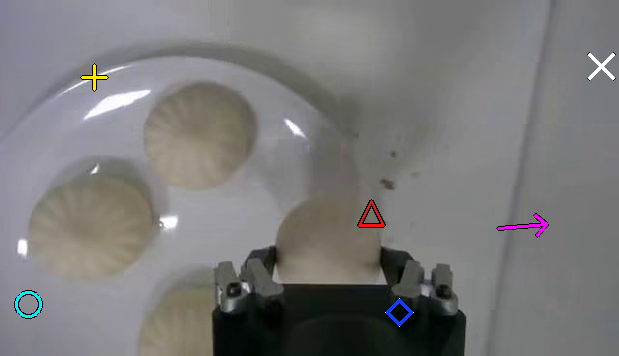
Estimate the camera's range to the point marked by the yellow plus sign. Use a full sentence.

Seen from the camera, the point marked by the yellow plus sign lies at a depth of 24.5 centimeters.

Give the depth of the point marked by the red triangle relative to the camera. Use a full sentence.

In this image, the depth of the point marked by the red triangle is roughly 31.8 centimeters.

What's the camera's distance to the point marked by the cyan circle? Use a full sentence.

The picture puts the point marked by the cyan circle at a depth of 25.9 centimeters.

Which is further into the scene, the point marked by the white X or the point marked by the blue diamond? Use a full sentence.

As for the point marked by the white X and the point marked by the blue diamond, the farther away is the point marked by the white X.

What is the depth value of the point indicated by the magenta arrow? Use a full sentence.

The camera is separated from the point indicated by the magenta arrow by 33.5 centimeters.

